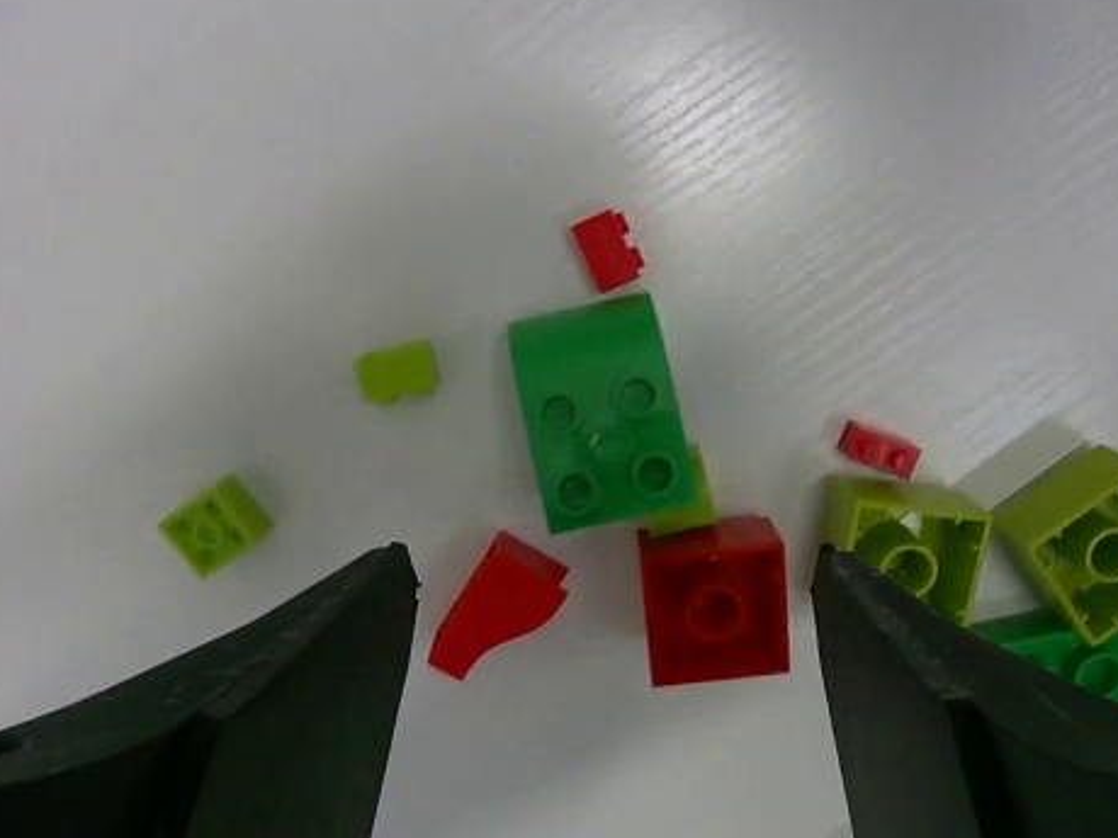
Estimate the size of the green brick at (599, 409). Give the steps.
Physical size: about 4.6 cm
Opposite edges: (576, 309), (625, 517)
Apparent size = sqrt((625 - 576)^2 + (517 - 309)^2) = 214 px
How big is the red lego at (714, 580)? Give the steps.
Physical size: about 3.5 cm
Opposite edges: (709, 526), (724, 678)
Apparent size = sqrt((724 - 709)^2 + (678 - 526)^2) = 153 px
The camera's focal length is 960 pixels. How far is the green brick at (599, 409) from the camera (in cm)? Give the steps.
Depth = focal length * physical size / apparent size = 960 * 4.6 / 214 = 20.6 cm
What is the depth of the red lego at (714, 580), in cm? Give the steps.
Depth = focal length * physical size / apparent size = 960 * 3.5 / 153 = 22.0 cm
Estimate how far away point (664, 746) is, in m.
0.24
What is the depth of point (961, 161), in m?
0.21
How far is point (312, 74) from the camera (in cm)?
19.6
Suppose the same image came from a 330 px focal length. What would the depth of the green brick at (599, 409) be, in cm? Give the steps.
Depth = focal length * physical size / apparent size = 330 * 4.6 / 214 = 7.1 cm
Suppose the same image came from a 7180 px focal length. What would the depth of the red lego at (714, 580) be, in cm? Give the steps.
Depth = focal length * physical size / apparent size = 7180 * 3.5 / 153 = 164.2 cm
